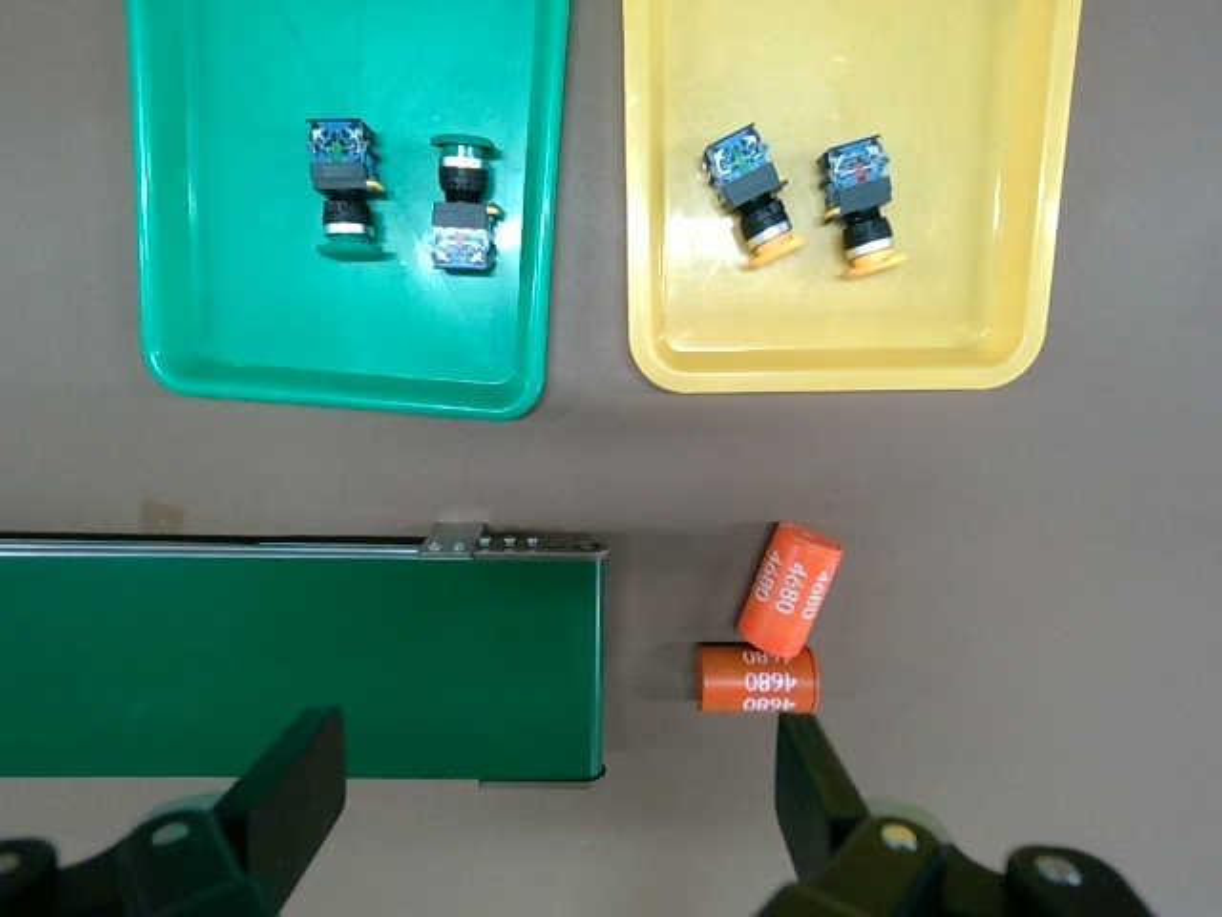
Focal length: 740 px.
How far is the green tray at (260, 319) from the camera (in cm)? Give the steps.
Actual size ≈ 24.9 cm
Edge pixels: (138, 209), (552, 209)
Size in pixels = 552 - 138 = 414 px
Distance from the camera = focal length * actual size / size in pixels = 740 * 24.9 / 414 = 44.5 cm
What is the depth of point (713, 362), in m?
0.48
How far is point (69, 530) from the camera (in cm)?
50.8
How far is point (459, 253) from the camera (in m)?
0.45
